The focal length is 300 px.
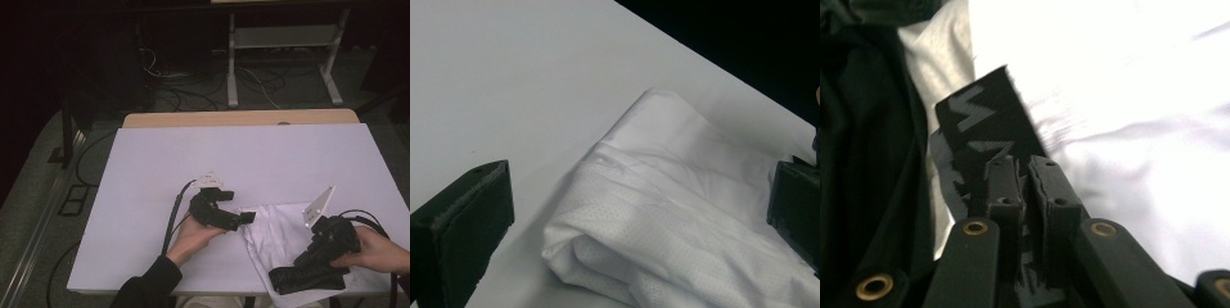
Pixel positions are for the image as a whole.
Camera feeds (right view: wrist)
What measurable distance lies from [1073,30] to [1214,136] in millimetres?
82

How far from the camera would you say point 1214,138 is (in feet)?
0.398

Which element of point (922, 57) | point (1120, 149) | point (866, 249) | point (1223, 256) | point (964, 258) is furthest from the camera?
point (922, 57)

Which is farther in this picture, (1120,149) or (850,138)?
(850,138)

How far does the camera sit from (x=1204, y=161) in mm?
121

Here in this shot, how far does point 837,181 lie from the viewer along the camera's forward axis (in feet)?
0.776

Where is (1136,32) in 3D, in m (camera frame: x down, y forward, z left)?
(-0.055, 0.143, -0.050)

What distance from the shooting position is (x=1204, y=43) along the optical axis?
12.4cm

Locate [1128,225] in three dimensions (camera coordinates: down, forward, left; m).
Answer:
(0.029, 0.126, -0.041)

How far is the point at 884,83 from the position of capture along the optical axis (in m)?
0.297

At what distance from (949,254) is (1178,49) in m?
0.122

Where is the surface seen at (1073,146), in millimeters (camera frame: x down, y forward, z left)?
(-3, 140, -22)

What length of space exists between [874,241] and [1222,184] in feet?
0.792

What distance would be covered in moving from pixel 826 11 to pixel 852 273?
1.211 feet

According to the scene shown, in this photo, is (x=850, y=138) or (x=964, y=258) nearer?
(x=964, y=258)

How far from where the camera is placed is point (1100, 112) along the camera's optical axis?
0.140m

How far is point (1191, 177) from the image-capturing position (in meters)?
0.122

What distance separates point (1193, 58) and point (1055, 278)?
0.103 meters

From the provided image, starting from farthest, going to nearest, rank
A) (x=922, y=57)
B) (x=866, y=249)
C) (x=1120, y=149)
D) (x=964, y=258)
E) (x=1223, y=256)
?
(x=922, y=57) → (x=866, y=249) → (x=1120, y=149) → (x=1223, y=256) → (x=964, y=258)

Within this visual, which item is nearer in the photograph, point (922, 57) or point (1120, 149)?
point (1120, 149)

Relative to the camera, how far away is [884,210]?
251 mm

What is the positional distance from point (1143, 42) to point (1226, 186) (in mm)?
69

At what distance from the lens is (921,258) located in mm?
248
